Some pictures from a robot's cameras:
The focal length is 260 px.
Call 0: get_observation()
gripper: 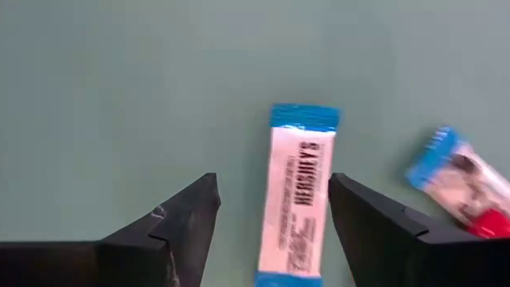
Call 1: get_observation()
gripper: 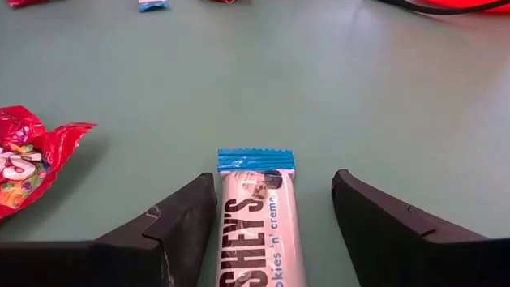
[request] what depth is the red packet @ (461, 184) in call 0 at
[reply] ~13.0 cm
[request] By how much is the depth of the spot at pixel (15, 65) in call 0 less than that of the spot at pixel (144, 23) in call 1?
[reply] 6.1 cm
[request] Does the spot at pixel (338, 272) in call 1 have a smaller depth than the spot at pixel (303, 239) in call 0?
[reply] yep
